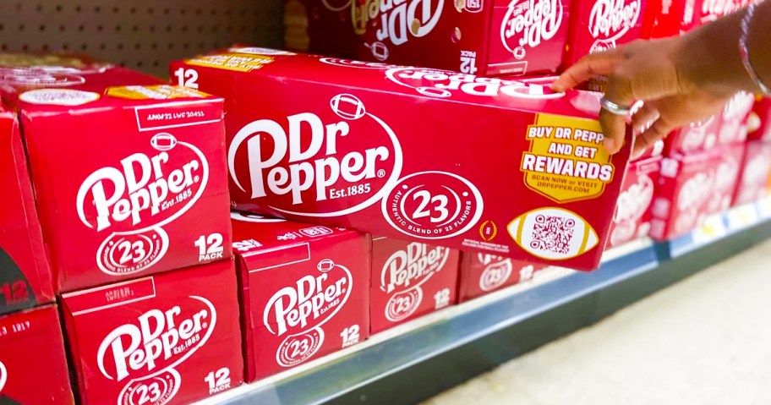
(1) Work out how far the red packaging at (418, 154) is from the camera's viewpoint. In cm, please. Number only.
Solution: 67.9
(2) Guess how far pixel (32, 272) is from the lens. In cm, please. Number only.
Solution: 57.2
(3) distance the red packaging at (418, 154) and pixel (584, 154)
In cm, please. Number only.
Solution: 12.6
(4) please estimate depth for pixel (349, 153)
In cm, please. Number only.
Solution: 69.4
